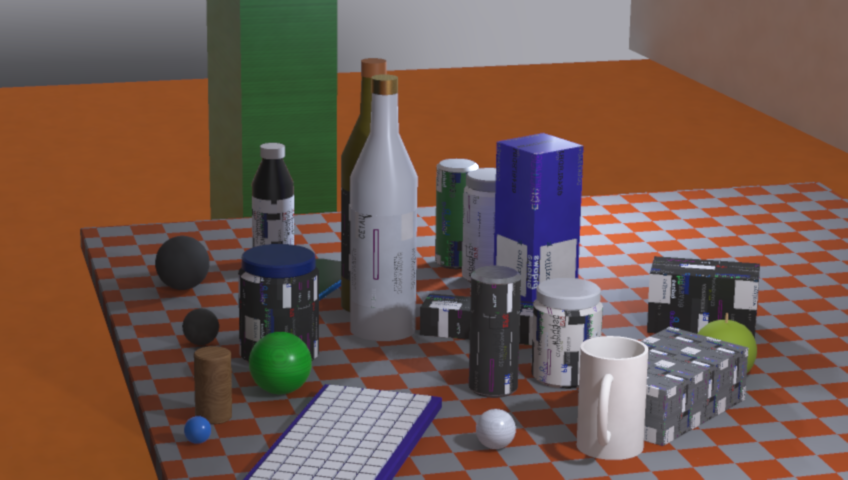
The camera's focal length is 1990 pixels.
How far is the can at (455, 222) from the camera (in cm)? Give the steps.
Real size ~ 13.9 cm
Edges: (455, 268), (457, 159)
Size in pixels = sqrt((457 - 455)**2 + (268 - 159)**2) = 109 px
Distance = focal length * real size / size in pixels = 1990 * 13.9 / 109 = 253.8 cm
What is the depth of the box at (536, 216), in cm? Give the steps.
Real size ~ 10.0 cm
Edges: (495, 216), (580, 218)
Size in pixels = sqrt((580 - 495)**2 + (218 - 216)**2) = 85 px
Distance = focal length * real size / size in pixels = 1990 * 10.0 / 85 = 234.1 cm
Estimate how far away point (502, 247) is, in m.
2.344
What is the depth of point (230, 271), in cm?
252.1
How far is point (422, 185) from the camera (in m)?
5.478
